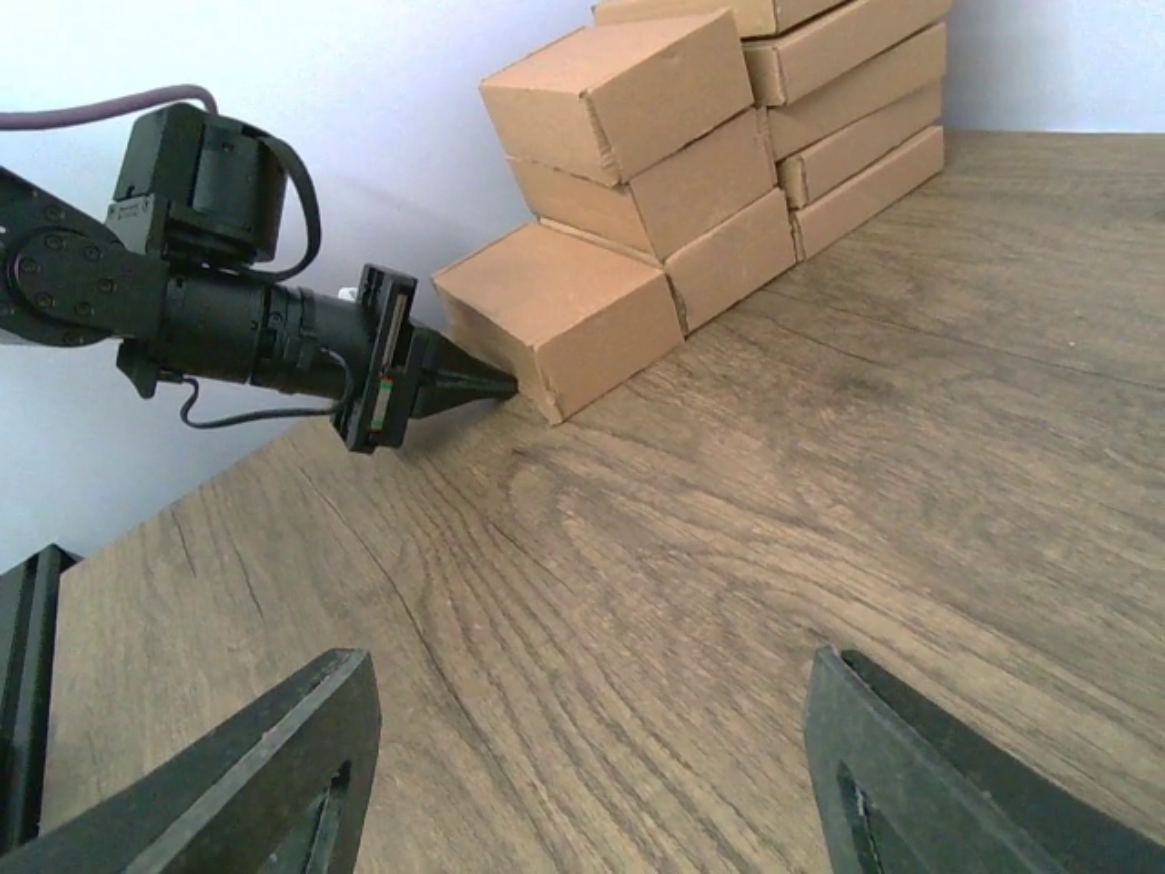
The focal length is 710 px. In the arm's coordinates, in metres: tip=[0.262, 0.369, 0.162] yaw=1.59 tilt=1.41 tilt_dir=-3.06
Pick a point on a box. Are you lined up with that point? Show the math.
Box: at (612, 99)
Going straight down, the gripper lands: below the image
Offset right in the image: about 0.016 m
Offset up in the image: about 0.327 m
Image right, in the arm's axes = (cos(yaw), sin(yaw)) = (cos(1.59), sin(1.59)) = (-0.019, 1.000)
Image up, in the arm's axes = (-sin(yaw), cos(yaw)) = (-1.000, -0.019)
Move = offset right * image right + offset up * image up = 0.016 * (-0.019, 1.000) + 0.327 * (-1.000, -0.019) = (-0.327, 0.010) m
Target = tip + move = (0.262, 0.369) + (-0.327, 0.010) = (-0.065, 0.379) m
Distance to move = sqrt((-0.327)^2 + 0.010^2) = 0.327 m
Lined up (within 0.02 m)? 0.327 >= 0.02, so no
